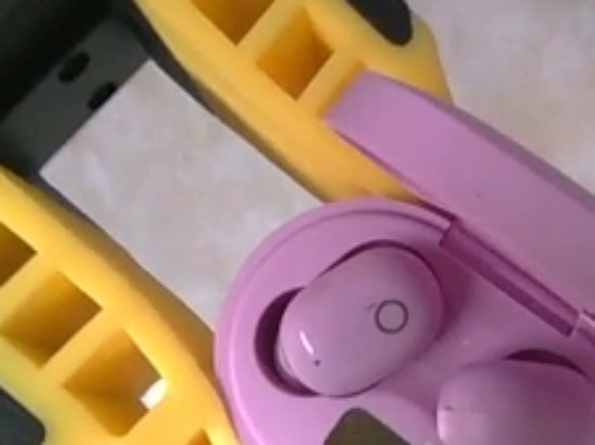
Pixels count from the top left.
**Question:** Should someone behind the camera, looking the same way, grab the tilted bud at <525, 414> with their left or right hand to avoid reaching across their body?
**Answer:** right

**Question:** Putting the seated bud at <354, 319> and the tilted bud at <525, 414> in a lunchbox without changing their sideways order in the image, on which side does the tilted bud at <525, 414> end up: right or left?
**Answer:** right

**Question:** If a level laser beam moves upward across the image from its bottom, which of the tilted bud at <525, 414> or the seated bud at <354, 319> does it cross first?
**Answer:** the tilted bud

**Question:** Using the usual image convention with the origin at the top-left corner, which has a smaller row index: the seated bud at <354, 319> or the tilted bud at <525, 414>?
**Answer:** the seated bud

